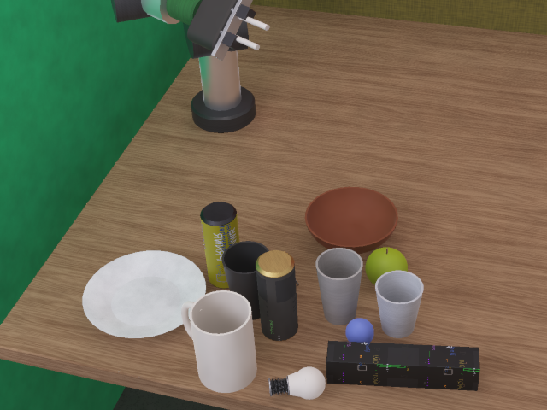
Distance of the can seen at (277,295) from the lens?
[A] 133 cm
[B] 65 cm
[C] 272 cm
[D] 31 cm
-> A
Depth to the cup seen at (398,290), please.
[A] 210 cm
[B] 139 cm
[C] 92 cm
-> B
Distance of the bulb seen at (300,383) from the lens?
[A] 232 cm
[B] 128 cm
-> B
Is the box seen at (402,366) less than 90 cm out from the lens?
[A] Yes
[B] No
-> B
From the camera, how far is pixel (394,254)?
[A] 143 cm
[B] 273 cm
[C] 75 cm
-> A
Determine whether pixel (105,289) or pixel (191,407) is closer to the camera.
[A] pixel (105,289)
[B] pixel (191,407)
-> A
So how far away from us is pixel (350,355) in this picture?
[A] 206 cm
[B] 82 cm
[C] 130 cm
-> C
